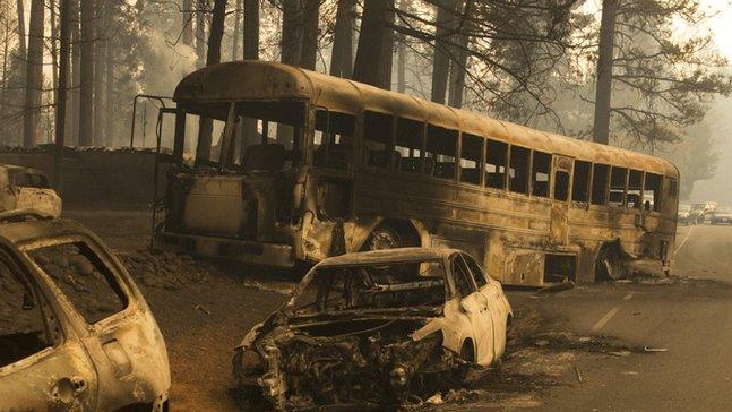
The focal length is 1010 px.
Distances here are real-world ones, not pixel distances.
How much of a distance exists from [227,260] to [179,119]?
8.20ft

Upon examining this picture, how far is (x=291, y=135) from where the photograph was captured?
1546cm

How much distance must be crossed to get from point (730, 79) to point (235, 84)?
30058 mm

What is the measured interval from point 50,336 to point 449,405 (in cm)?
457

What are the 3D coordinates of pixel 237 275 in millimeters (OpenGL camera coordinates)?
(-2030, -1094, -15999)

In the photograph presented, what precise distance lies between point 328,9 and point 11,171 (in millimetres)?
8232

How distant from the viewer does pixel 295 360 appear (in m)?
8.56

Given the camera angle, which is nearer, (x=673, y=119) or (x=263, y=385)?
(x=263, y=385)

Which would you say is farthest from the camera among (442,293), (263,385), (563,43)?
(563,43)

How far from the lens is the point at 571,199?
21045 millimetres

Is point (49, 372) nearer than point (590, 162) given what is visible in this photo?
Yes

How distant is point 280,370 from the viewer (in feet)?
28.0

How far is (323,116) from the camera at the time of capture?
1494 cm

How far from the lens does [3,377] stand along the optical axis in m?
4.55

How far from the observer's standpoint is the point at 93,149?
3069 centimetres

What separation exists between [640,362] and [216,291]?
21.4ft

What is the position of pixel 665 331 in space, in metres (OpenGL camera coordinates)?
(4.08, -1.70, -13.63)

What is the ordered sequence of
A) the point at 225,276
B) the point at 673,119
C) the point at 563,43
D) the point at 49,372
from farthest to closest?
the point at 673,119, the point at 563,43, the point at 225,276, the point at 49,372

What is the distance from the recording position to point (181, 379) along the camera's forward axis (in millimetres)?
9956

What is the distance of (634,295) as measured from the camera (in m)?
19.1

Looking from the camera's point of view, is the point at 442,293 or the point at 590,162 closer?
the point at 442,293

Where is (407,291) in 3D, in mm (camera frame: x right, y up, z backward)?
(447, -909, -10757)

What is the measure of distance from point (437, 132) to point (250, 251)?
436 centimetres
